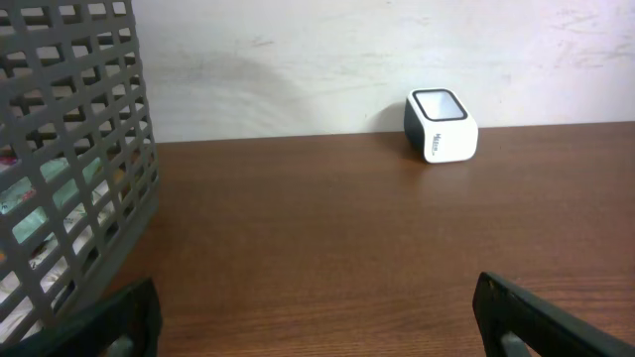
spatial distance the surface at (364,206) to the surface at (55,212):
32cm
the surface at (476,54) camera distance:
58cm
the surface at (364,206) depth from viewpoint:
42cm
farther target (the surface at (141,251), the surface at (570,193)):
The surface at (570,193)
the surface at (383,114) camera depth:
62cm
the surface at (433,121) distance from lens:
51cm
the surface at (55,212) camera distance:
22cm
